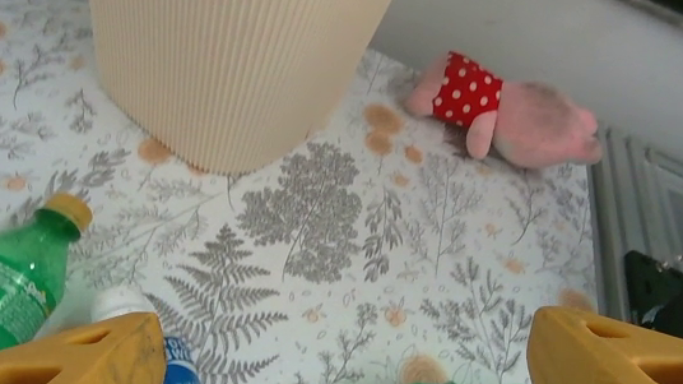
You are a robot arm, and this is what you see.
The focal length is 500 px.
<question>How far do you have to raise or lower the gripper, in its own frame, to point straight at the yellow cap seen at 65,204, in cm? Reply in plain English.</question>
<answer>The up/down move of the end effector in its own frame that lines it up with the yellow cap seen at 65,204 is 9.9 centimetres down.</answer>
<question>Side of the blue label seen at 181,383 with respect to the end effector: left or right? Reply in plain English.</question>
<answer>Relative to the end effector, the blue label seen at 181,383 falls on the left.</answer>
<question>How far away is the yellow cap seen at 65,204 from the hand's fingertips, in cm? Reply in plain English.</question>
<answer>The Euclidean distance from the gripper fingertips to the yellow cap seen at 65,204 is 28.8 centimetres.</answer>
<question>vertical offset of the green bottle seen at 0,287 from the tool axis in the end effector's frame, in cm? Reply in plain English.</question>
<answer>In the gripper's own frame, the vertical correction needed to align with the green bottle seen at 0,287 is 10.7 centimetres down.</answer>
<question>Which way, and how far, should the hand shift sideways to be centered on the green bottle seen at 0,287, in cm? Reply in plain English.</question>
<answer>Seen from the wrist camera, the green bottle seen at 0,287 is offset from the fingertips by 18.0 centimetres left.</answer>
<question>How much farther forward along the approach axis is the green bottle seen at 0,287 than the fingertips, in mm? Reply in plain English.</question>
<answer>The axial distance from the jaws to the green bottle seen at 0,287 is 134 millimetres.</answer>
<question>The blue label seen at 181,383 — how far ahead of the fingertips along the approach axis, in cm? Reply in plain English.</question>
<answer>Counting only the direction the gripper points, the blue label seen at 181,383 is ahead of the jaw tips by 11.0 centimetres.</answer>
